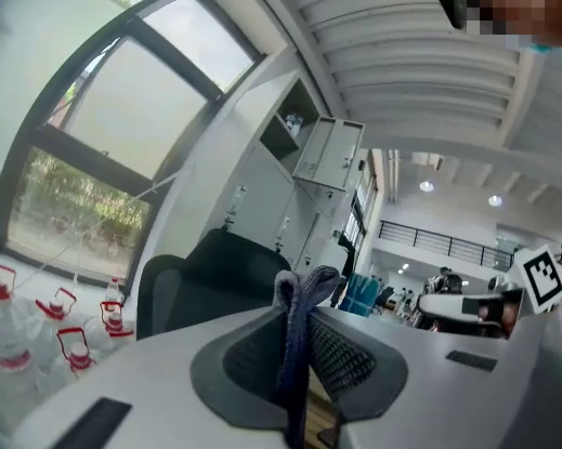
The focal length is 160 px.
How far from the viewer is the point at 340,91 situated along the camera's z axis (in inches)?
62.03

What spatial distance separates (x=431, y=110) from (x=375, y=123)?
707mm

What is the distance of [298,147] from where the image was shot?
82.9cm

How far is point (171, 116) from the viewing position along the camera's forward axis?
0.91m

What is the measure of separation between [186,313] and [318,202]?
87.8cm

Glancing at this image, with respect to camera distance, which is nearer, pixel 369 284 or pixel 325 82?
pixel 325 82

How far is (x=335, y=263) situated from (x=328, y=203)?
0.57m

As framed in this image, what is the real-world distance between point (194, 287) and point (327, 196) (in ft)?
3.09

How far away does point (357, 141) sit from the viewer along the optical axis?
29.04 inches

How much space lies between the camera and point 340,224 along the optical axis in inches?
54.89

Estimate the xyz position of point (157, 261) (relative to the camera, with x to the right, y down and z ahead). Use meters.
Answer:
(-0.341, 0.099, 0.396)

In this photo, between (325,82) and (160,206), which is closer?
(160,206)

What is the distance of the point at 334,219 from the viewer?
1264 mm

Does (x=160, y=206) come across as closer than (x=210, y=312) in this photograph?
No

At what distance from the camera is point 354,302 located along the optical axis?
2298 mm

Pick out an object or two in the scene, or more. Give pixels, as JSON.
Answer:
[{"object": "blue-grey cloth", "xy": [314, 277]}]

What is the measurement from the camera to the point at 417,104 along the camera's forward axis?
1220 mm

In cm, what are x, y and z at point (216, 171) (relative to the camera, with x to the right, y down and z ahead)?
(-24.8, -20.1, 59.6)
